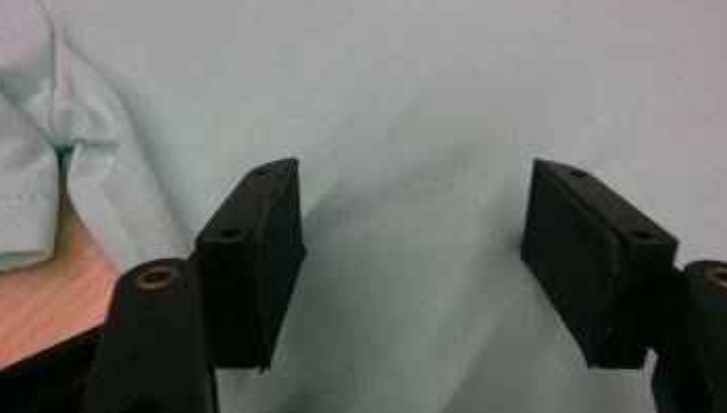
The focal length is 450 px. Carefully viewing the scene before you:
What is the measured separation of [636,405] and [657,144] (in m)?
0.082

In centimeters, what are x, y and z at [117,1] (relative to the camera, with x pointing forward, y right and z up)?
(15.5, -8.4, 7.0)

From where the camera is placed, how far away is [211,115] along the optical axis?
146 mm

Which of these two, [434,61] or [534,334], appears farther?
[434,61]

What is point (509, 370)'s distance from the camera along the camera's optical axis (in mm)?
121

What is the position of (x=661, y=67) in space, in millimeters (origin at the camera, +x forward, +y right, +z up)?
(148, 101, 47)

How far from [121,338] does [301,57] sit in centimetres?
11.0

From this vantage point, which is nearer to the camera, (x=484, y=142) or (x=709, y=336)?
(x=709, y=336)

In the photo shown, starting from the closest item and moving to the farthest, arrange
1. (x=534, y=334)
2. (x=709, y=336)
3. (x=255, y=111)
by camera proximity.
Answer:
1. (x=709, y=336)
2. (x=534, y=334)
3. (x=255, y=111)

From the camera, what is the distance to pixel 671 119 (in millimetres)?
142

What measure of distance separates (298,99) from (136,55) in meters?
0.057

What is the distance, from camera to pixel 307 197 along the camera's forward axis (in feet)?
0.445

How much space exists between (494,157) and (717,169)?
0.226 feet

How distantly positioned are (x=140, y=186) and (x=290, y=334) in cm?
6.1

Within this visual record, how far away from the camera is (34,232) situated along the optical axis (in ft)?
0.391

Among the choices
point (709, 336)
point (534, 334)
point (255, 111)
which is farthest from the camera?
point (255, 111)

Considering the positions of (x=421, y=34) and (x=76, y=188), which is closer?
(x=76, y=188)

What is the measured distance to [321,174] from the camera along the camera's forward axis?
0.457 feet

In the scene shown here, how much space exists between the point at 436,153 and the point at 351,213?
0.032 m

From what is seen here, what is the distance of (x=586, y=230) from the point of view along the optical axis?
8.0 centimetres

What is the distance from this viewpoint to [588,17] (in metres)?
0.154

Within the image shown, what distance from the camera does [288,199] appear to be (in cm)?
9.6

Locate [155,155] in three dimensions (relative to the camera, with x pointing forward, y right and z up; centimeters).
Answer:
(14.3, -6.5, 1.6)
